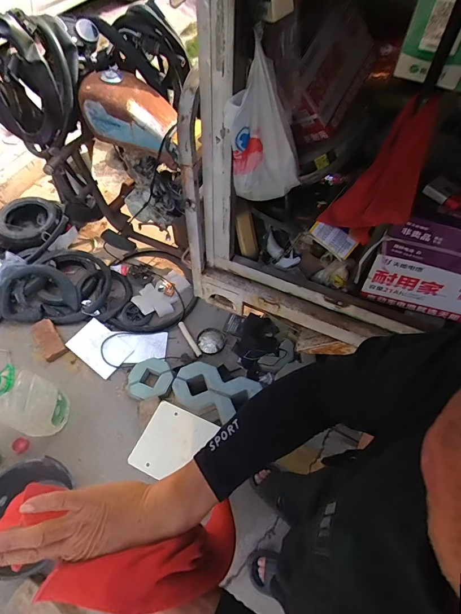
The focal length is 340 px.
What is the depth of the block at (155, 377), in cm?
168.1
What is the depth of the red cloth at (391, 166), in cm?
82.9
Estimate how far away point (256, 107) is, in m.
0.783
